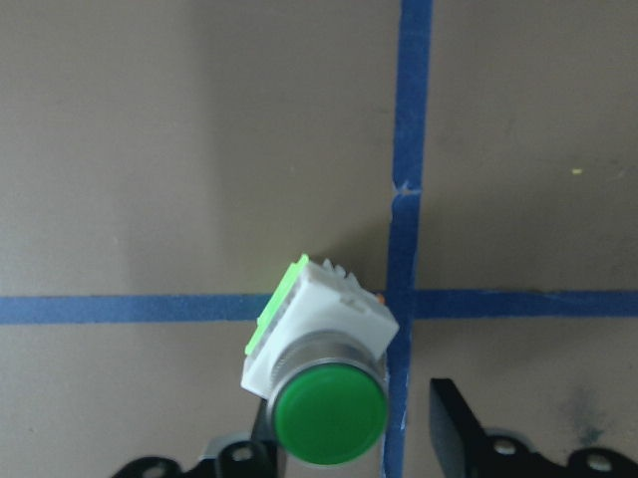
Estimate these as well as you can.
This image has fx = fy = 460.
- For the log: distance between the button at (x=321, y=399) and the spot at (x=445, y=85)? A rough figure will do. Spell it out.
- ten centimetres
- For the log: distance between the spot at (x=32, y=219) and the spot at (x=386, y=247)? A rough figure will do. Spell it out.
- twelve centimetres
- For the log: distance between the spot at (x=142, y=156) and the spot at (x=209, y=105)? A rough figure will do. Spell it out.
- three centimetres
